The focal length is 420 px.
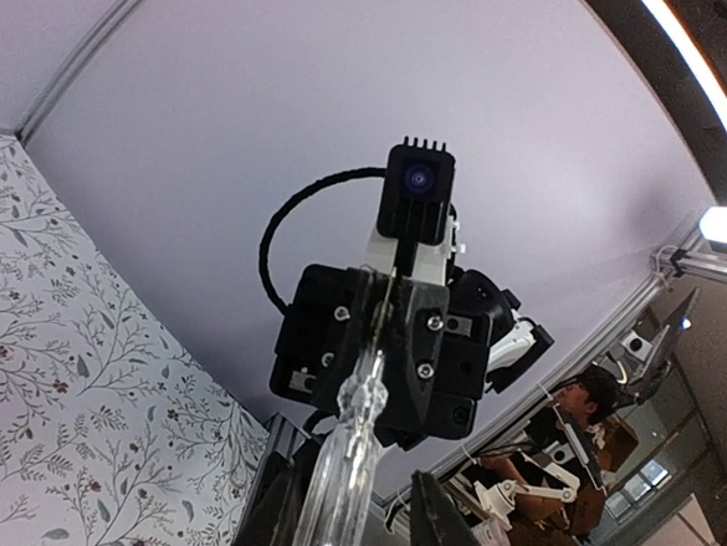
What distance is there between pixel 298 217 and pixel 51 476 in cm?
49.7

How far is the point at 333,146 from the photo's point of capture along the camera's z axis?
2.105 feet

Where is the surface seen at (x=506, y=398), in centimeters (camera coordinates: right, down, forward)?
(25.7, 22.5, 71.2)

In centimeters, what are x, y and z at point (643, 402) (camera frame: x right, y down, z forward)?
(42.4, 19.4, 52.7)

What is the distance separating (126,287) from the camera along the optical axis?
0.601 metres

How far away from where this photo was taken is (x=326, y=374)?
15.3 centimetres

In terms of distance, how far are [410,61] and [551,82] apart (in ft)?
0.799

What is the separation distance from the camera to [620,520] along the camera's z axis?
338.1 cm

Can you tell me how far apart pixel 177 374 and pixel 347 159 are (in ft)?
1.356

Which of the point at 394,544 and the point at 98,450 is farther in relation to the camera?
the point at 394,544

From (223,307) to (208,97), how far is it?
1.152 ft

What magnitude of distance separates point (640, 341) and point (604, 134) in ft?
1.235

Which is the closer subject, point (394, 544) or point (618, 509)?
point (394, 544)

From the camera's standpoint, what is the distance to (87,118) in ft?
2.052

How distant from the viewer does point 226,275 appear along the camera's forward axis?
0.670m

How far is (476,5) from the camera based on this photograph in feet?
1.983

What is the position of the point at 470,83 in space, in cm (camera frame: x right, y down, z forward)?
(17.4, -30.5, 62.7)

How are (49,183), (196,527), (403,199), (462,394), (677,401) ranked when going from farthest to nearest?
(677,401)
(49,183)
(196,527)
(403,199)
(462,394)

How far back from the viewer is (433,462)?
2.420ft

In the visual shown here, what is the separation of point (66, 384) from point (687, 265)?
906mm

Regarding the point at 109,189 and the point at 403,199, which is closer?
the point at 403,199

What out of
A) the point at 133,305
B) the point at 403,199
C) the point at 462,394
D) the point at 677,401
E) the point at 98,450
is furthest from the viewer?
the point at 677,401

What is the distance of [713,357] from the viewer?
9.429ft
